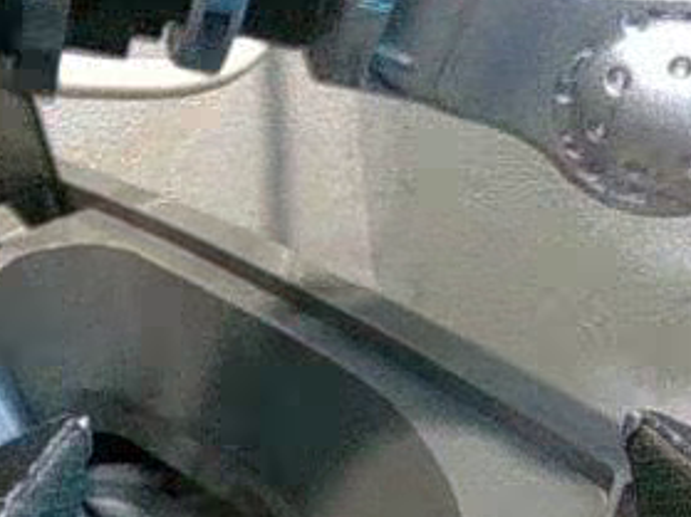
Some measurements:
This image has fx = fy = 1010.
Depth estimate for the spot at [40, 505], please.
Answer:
0.089 m.
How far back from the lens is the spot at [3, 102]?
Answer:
0.427 m.
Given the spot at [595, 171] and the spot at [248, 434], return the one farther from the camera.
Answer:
The spot at [248, 434].
